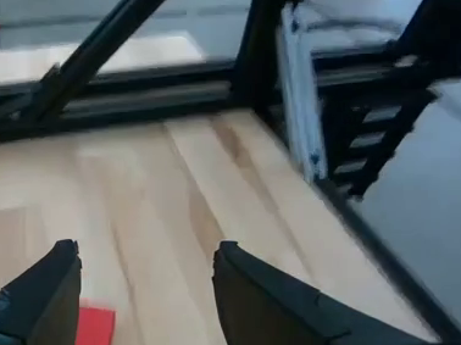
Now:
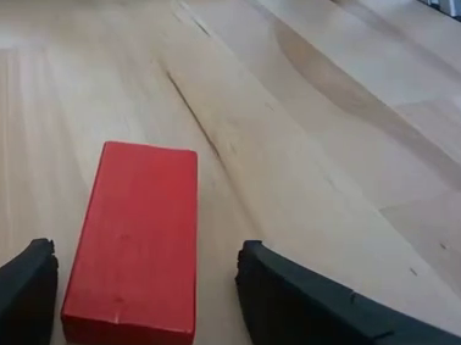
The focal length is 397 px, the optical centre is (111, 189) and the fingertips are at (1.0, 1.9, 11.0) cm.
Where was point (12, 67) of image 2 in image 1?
[21, 224]
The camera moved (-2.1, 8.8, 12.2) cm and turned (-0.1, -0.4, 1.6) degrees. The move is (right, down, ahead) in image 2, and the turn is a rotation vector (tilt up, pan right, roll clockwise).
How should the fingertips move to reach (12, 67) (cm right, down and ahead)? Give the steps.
Same point in image 1: (21, 224)
Lens distortion: small
Corrected for the turn = (21, 224) rotated by (0.1, 0.4, -1.6) degrees = (25, 226)
Shift in y = 226 - 67 = 159 px
Pixels from centre = 226 - 189 = 37 px
Depth = (focal length * move down - pixels from centre * move ahead) / shift = (397 * 8.8 - 37 * 12.2) / 159 = (3493.6 - 451.4) / 159 = 3042.2 / 159 = 19.1 cm
Right of the camera = (x - centre x) * depth / focal length = (12 - 111) * 19.1 / 397 = -4.8 cm
Down from the camera = (y - centre y) * depth / focal length = (67 - 189) * 19.1 / 397 = -5.9 cm
From the fingertips = (right, down, depth) - fingertips = (-4.8, -5.9, 19.1) - (1.0, 1.9, 11.0) = (-5.8, -7.8, 8.1) cm
If I closed now, would that point be between the fingertips? no
